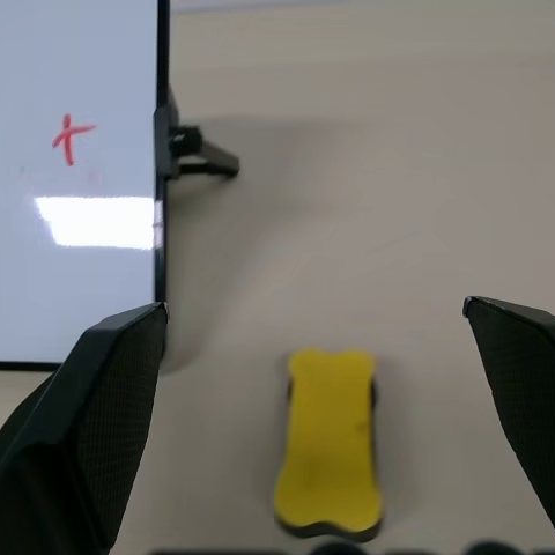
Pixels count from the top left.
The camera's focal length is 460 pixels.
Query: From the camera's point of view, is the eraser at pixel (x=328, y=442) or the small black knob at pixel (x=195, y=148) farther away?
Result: I think the small black knob.
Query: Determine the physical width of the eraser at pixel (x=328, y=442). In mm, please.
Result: Roughly 37 mm.
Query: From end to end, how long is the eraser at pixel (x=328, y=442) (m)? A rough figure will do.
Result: Looks like 0.07 m.
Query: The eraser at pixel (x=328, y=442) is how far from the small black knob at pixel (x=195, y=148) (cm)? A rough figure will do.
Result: It's about 15 cm.
